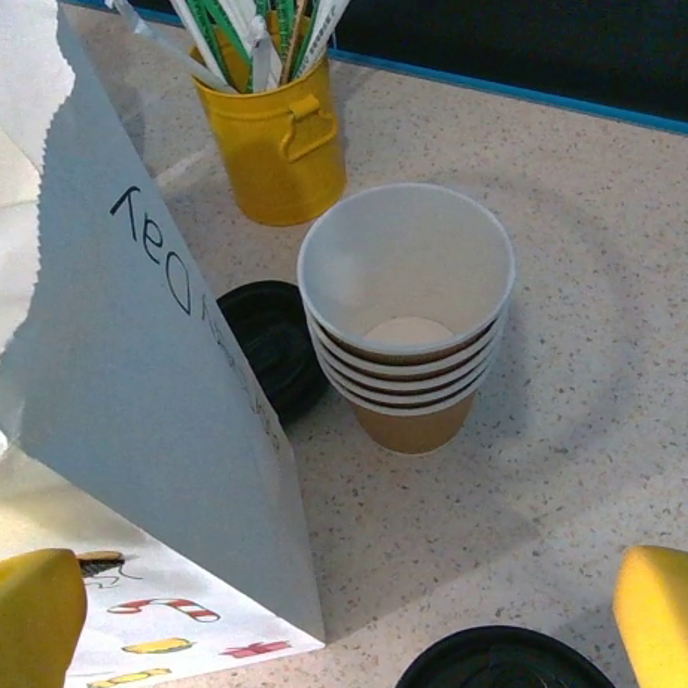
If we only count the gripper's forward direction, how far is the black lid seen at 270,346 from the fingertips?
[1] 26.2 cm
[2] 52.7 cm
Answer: 1
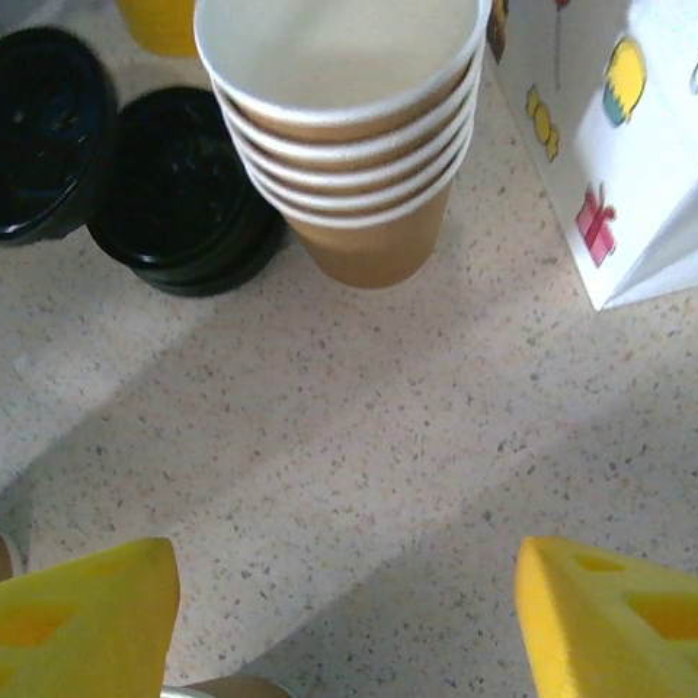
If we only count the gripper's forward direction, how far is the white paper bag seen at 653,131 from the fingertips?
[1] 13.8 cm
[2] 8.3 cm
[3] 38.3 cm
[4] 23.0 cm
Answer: 1
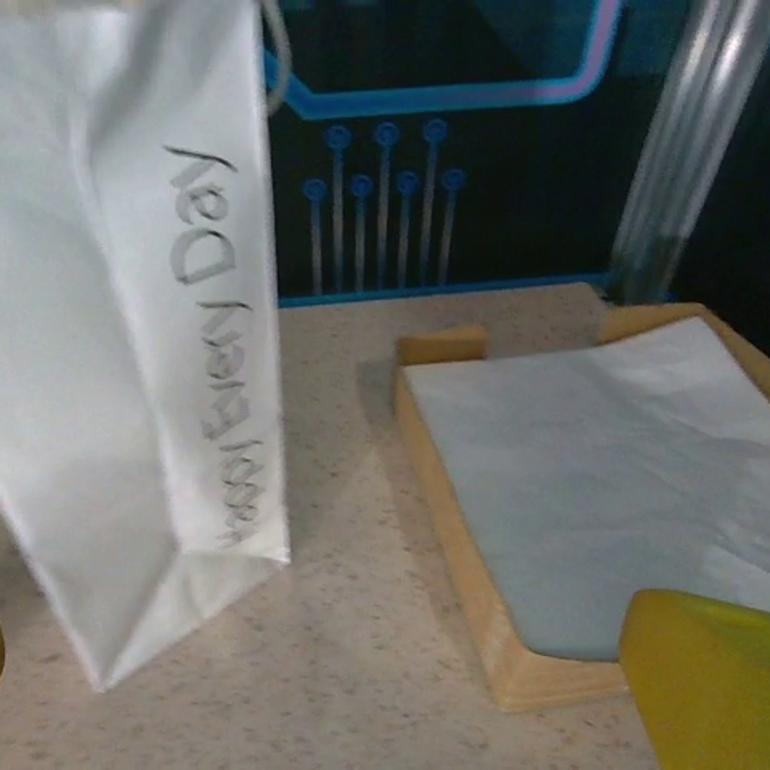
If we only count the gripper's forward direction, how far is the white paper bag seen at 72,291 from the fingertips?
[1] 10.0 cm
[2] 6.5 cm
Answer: 1
